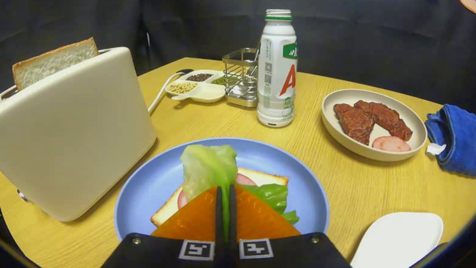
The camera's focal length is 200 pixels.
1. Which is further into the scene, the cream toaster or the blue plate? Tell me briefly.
The blue plate sits farther back.
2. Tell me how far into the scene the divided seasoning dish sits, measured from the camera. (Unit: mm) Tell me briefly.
About 447 mm.
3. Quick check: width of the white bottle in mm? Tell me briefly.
Probably around 57 mm.
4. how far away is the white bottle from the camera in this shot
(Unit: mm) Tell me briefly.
I'd say 267 mm.
